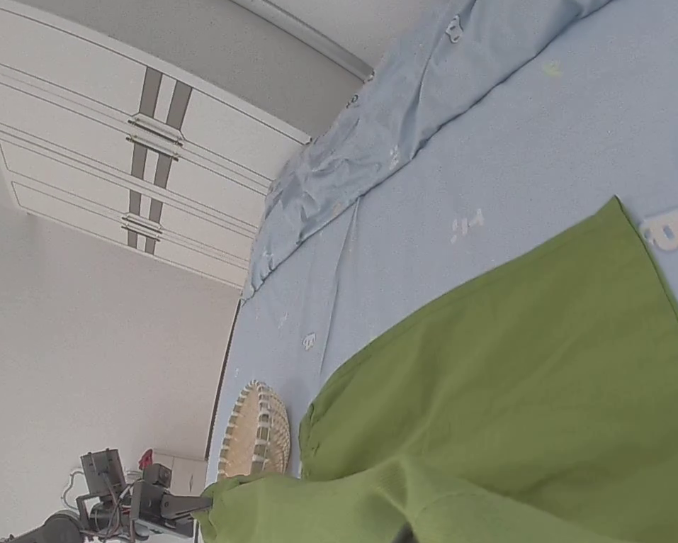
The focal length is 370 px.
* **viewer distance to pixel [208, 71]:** 1267 millimeters
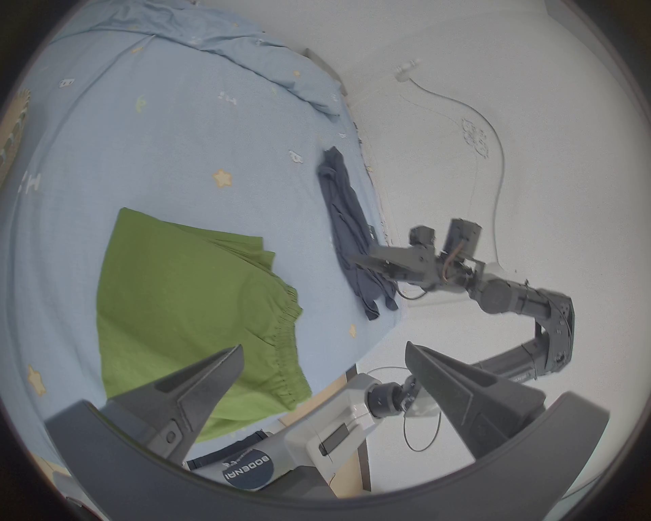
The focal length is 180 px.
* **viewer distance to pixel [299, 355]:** 307 millimeters
